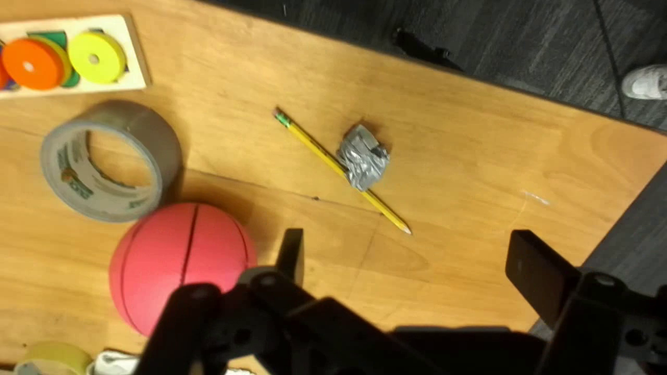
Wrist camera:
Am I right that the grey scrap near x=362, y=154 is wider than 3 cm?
yes
